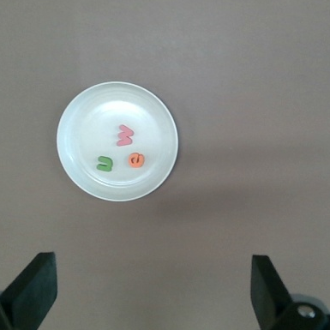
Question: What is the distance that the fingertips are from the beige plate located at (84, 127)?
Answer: 0.431 metres

